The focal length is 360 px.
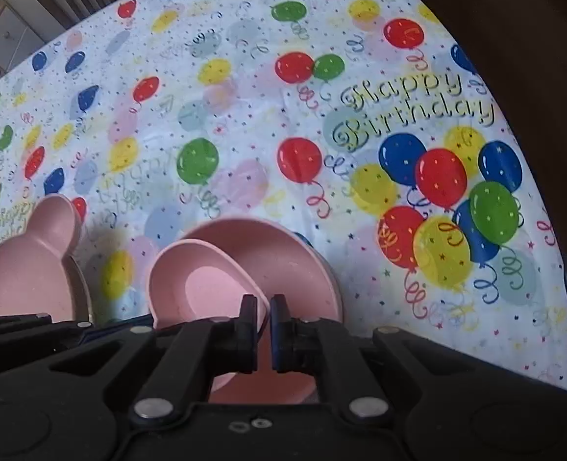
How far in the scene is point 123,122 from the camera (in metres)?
0.392

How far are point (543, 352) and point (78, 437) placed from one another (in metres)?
0.287

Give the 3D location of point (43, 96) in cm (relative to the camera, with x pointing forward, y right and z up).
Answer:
(48.2, -39.7, 22.1)

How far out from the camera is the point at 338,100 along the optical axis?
12.91 inches

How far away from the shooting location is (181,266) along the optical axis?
0.598 ft

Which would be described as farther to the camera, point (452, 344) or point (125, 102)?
point (125, 102)

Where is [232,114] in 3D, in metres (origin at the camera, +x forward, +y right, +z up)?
(0.353, -0.051, 0.117)

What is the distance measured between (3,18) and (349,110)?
1320mm

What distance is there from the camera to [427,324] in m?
0.245

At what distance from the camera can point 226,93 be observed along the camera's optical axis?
1.193 ft

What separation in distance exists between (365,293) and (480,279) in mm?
90

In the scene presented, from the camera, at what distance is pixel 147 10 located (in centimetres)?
48.0

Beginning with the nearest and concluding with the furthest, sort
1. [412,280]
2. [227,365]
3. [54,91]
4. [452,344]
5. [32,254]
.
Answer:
[227,365], [452,344], [412,280], [32,254], [54,91]

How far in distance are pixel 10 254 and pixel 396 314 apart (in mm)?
376

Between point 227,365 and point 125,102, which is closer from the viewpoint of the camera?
point 227,365

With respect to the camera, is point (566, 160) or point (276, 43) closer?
point (276, 43)

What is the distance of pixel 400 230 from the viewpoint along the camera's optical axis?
27.3 centimetres

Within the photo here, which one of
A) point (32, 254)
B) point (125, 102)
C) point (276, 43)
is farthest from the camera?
point (125, 102)

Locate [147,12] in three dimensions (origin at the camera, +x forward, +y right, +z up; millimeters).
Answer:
(478, -214, 346)

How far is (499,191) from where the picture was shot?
26.1 cm

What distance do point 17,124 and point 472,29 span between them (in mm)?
1577

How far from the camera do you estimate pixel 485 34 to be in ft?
3.874

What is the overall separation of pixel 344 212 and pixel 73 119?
39.0 centimetres
